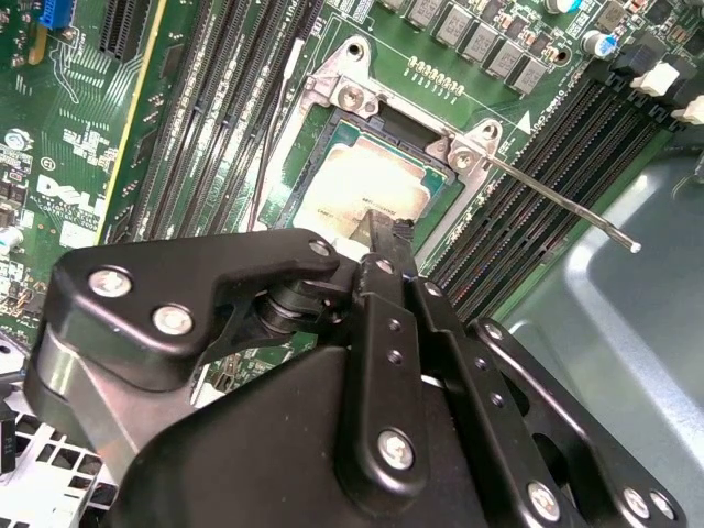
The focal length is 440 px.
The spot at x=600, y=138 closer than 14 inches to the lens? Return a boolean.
True

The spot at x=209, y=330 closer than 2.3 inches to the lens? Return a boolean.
False

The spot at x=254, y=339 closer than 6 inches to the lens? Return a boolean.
True

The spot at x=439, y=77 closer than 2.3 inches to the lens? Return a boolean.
False

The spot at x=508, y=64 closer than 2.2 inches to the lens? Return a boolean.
False

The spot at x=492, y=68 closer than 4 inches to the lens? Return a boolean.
False

